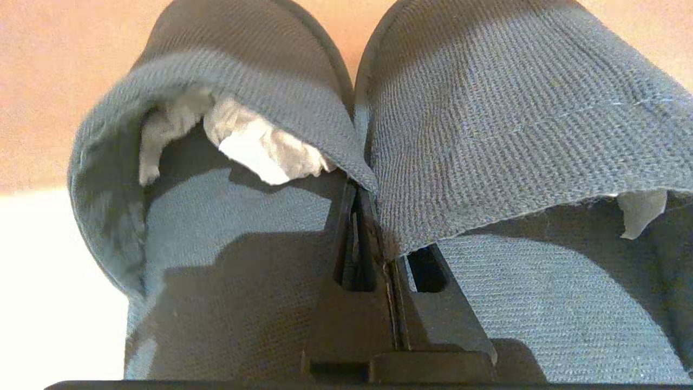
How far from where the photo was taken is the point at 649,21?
10.74 inches

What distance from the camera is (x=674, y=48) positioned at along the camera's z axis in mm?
266

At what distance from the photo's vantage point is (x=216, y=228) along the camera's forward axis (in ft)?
0.472
